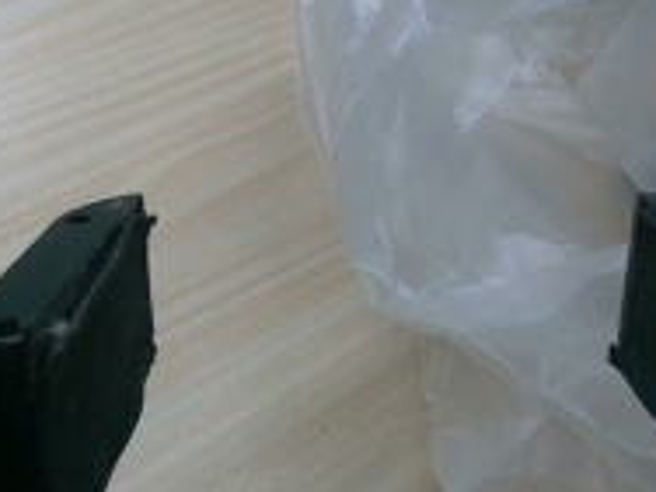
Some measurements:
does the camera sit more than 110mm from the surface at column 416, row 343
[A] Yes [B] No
[A]

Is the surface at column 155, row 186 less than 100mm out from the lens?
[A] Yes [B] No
[B]

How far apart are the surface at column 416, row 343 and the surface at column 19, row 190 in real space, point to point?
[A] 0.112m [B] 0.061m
[A]

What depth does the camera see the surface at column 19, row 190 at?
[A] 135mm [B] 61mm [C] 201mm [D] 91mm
[C]

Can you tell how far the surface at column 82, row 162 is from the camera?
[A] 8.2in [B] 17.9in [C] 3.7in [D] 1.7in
[A]

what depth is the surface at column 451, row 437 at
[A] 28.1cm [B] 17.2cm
[B]

